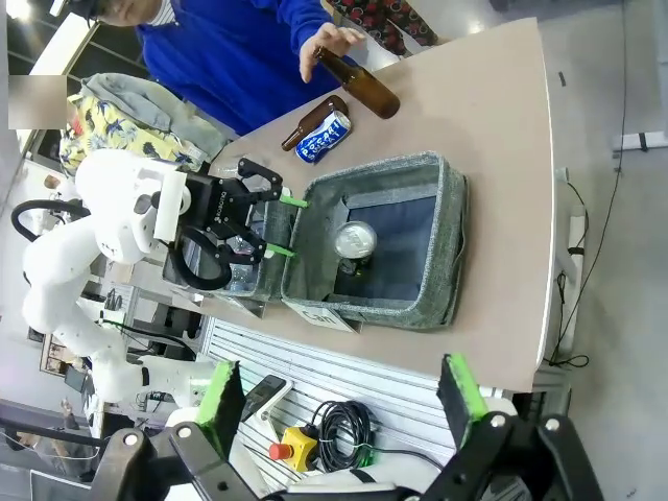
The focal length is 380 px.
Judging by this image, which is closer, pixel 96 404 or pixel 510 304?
pixel 510 304

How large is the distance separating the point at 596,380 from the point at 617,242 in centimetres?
46.3

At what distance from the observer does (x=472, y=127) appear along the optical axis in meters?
0.535

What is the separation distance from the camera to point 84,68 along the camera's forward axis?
14.405 ft

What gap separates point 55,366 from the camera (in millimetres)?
2592

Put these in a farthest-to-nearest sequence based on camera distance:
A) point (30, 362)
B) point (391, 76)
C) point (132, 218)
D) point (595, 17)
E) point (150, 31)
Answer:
point (30, 362) → point (595, 17) → point (150, 31) → point (391, 76) → point (132, 218)

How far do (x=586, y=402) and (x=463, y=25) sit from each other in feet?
6.285

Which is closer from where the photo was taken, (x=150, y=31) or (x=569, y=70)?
(x=150, y=31)

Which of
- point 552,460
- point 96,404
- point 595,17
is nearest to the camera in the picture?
point 552,460

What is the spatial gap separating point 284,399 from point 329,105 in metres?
0.691

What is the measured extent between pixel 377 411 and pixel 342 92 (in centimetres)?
70.2

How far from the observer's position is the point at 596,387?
946 millimetres

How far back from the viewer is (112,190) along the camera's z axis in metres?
0.432

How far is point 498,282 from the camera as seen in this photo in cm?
44.3

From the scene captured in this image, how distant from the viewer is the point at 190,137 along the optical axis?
50.28 inches

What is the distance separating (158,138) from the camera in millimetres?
1253

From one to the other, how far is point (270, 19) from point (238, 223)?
2.275 feet

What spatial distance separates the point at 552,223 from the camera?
40.9 centimetres

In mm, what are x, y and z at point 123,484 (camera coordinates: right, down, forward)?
(-53, 57, 73)

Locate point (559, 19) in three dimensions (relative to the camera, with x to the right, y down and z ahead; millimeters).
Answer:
(1068, -1138, 1294)

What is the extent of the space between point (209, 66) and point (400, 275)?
31.08 inches

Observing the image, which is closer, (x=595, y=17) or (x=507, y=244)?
(x=507, y=244)

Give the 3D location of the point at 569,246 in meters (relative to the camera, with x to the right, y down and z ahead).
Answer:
(0.828, -0.044, 1.152)
